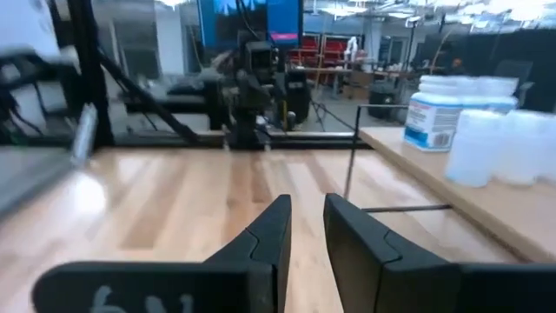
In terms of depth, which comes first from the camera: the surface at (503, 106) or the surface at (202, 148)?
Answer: The surface at (503, 106).
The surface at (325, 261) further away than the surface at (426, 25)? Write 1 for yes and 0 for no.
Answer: 0
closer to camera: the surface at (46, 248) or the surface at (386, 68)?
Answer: The surface at (46, 248).
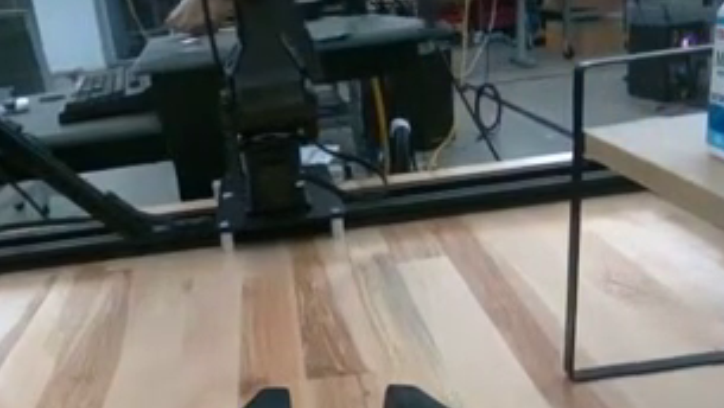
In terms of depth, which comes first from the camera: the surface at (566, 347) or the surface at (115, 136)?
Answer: The surface at (566, 347).
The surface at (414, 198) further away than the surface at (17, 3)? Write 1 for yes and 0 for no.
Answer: 0
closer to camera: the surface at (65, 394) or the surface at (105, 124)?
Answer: The surface at (65, 394).
